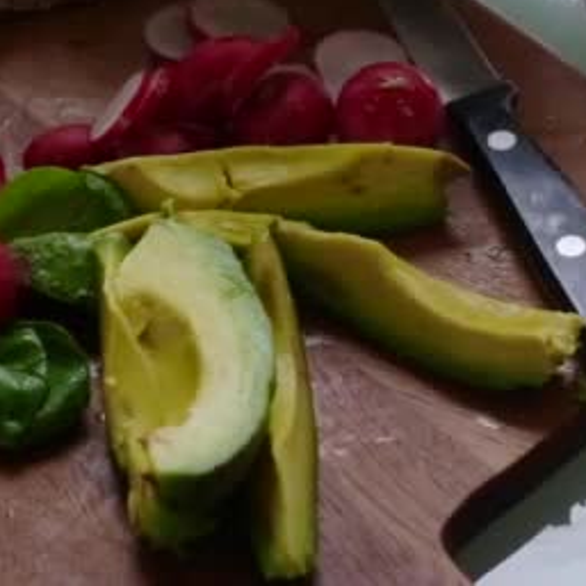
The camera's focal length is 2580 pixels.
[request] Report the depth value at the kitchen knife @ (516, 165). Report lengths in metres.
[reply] Estimated at 0.741 m.
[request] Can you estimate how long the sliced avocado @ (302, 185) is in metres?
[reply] I'd put the sliced avocado @ (302, 185) at 0.102 m.
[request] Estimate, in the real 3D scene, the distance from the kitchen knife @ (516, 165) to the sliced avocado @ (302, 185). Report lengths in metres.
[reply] About 0.067 m.
